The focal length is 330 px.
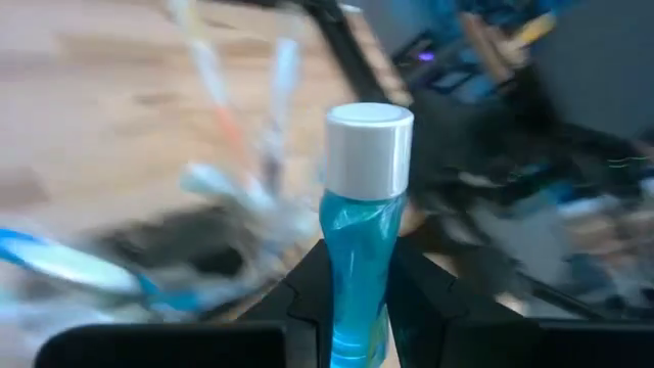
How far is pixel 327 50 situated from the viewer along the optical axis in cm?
59.0

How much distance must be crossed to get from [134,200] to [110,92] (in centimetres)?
10.9

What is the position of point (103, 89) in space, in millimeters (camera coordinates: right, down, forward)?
(-210, -91, 305)

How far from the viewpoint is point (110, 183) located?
10.97 inches

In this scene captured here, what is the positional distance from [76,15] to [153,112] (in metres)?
0.113

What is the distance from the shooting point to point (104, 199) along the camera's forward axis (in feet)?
0.889

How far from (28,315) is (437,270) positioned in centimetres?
27.0

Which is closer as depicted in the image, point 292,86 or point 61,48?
point 61,48

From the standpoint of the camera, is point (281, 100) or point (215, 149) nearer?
point (215, 149)

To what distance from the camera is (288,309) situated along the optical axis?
0.060 m

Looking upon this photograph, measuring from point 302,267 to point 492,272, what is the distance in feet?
0.508

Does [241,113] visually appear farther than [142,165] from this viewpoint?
Yes

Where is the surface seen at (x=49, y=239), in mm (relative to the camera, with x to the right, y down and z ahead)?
(-203, 38, 237)

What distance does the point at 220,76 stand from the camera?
404 millimetres

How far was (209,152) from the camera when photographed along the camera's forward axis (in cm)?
35.5

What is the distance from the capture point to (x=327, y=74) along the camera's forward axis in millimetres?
561

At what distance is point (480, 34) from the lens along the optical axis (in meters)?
1.610

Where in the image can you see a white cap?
(363, 194)
